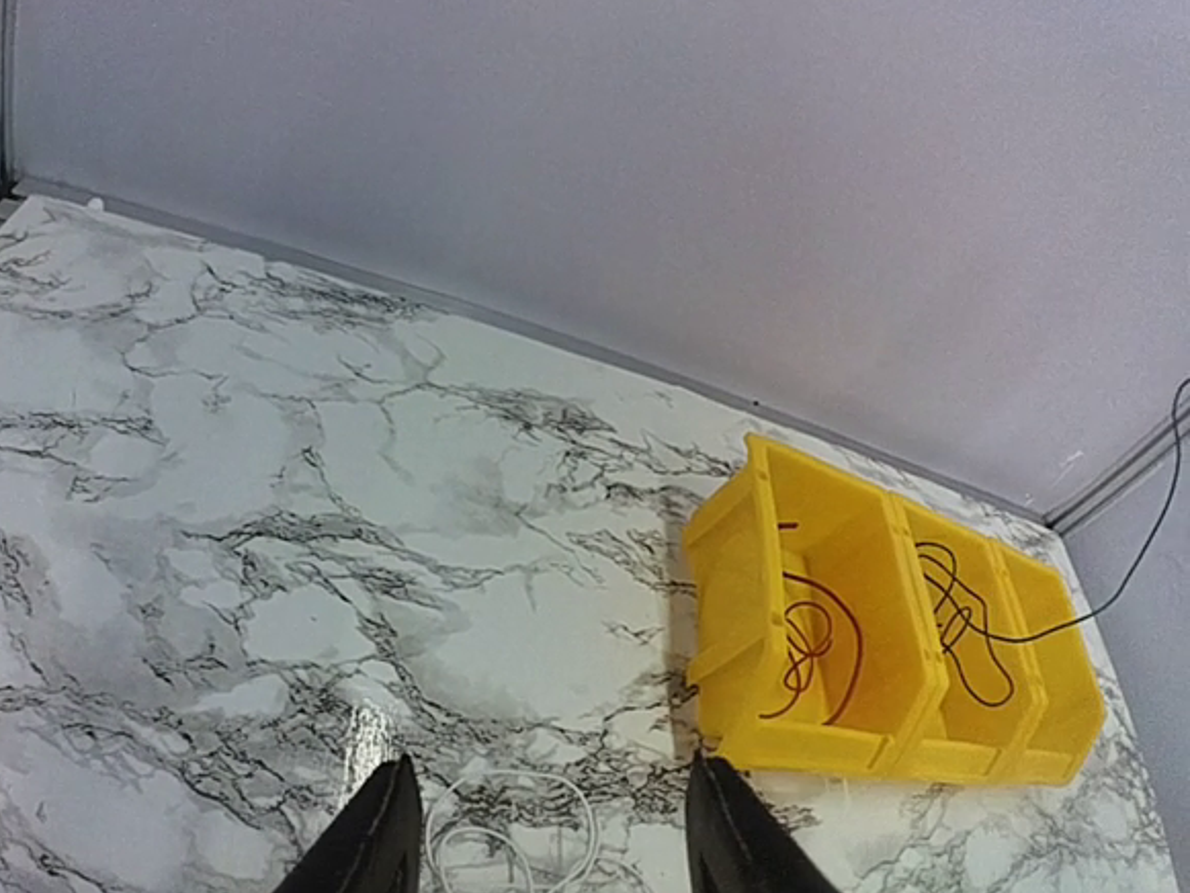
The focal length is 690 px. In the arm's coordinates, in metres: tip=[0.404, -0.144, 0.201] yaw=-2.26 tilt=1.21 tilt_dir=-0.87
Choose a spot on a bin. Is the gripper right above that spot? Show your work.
Bin: pixel (894, 738)
Where the gripper would land: (341, 878)
Error right in the image ≈ 0.272 m
Error up in the image ≈ 0.070 m
Image right, in the arm's axes = (cos(yaw), sin(yaw)) = (cos(-2.26), sin(-2.26)) = (-0.636, -0.772)
Image up, in the arm's axes = (-sin(yaw), cos(yaw)) = (0.772, -0.636)
Move = error right × image right + error up × image up = 0.272 × (-0.636, -0.772) + 0.070 × (0.772, -0.636) = (-0.119, -0.255) m
New position = tip + move = (0.404, -0.144) + (-0.119, -0.255) = (0.285, -0.399) m
Length of the move = √((-0.119)² + (-0.255)²) = 0.281 m
Lined up (within 0.02 m)? 0.281 ≥ 0.02, so no
